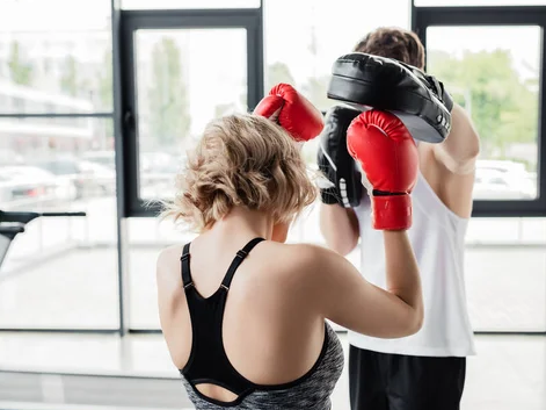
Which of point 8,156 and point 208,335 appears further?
point 8,156

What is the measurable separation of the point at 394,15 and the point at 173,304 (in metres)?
3.63

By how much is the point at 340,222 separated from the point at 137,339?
9.97ft

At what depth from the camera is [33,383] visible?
311 cm

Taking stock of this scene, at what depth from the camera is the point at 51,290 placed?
16.0 feet

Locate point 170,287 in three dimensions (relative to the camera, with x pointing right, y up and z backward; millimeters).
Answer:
(-175, -142, -1095)

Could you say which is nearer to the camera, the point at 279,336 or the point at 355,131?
the point at 279,336

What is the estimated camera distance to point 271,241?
3.69 ft

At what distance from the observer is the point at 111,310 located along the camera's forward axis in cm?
466

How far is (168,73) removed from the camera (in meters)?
4.51

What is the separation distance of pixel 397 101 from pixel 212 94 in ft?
11.4

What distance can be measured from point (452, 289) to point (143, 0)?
3.57 metres

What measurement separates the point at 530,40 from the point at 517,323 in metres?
1.98

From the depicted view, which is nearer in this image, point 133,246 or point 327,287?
point 327,287

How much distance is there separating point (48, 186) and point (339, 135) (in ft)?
11.8

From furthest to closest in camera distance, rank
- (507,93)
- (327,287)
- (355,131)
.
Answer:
(507,93)
(355,131)
(327,287)

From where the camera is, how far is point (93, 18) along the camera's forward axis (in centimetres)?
444

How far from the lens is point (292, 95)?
1.43 meters

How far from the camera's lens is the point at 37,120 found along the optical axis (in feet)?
15.0

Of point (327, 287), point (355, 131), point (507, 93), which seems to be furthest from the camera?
point (507, 93)

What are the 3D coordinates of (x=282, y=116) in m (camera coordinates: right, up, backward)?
(0.02, 0.20, -1.42)

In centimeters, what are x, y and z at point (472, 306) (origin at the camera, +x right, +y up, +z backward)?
(145, -74, -454)

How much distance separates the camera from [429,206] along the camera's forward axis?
5.01 ft
